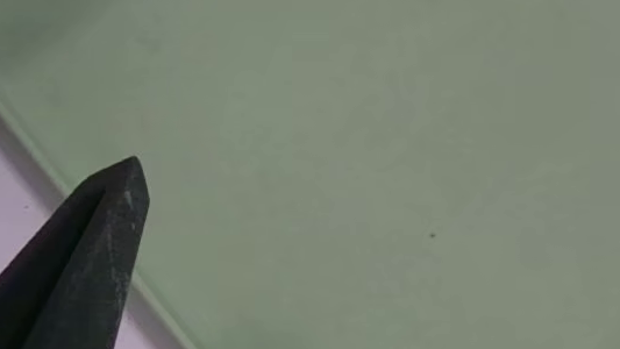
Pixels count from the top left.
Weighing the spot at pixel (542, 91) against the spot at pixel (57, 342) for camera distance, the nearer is the spot at pixel (57, 342).
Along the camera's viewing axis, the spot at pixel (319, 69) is 285mm out.
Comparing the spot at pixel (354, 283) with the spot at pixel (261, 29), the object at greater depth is the spot at pixel (261, 29).
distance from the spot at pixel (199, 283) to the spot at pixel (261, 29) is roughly 101mm
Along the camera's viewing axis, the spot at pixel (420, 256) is 256mm out.
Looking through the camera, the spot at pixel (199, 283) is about 249mm away.
